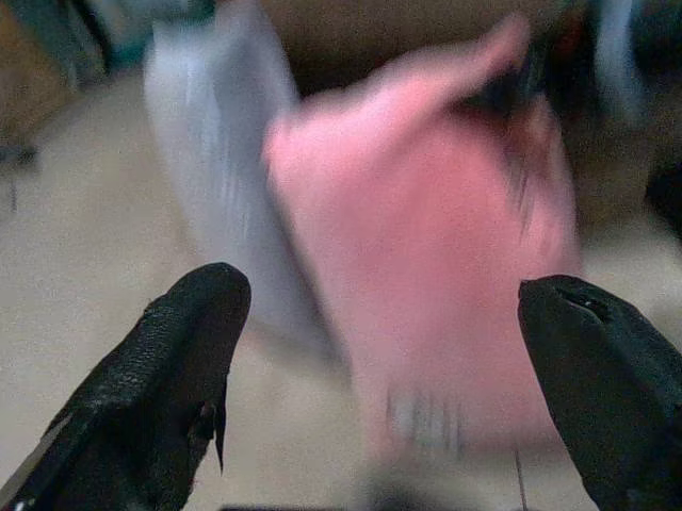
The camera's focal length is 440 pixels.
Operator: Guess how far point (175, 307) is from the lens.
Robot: Judging by eye, point (175, 307) is 74 millimeters from the camera.
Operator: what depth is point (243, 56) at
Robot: The distance from the camera to point (243, 56) is 369 millimeters.
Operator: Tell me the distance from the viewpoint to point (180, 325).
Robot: From the lens, point (180, 325) is about 70 millimeters away.
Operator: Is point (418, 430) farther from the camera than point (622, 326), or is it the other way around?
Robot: Of the pair point (418, 430) and point (622, 326), the one farther out is point (418, 430).
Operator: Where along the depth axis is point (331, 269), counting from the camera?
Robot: The distance from the camera to point (331, 269) is 433 millimeters.
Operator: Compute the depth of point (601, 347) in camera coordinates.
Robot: The depth of point (601, 347) is 71 millimeters.
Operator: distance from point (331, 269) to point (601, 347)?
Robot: Going straight from point (331, 269) to point (601, 347) covers 367 millimeters.
